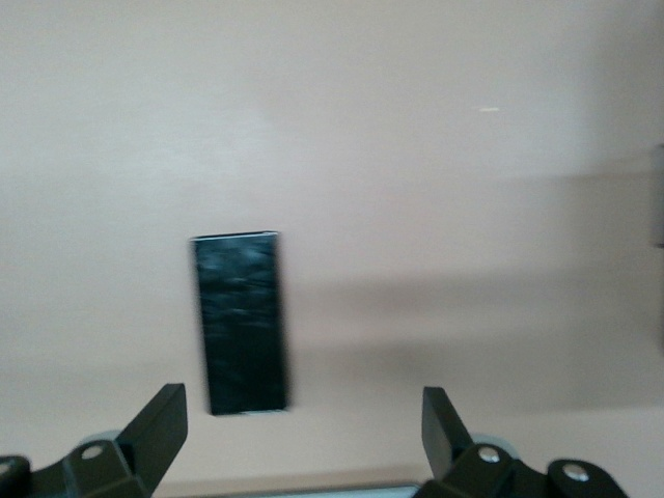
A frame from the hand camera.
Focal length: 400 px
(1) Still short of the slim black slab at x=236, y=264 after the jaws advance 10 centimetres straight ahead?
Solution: yes
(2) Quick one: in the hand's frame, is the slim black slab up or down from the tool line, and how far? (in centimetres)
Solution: 2.7 up
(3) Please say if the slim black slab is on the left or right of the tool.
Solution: left
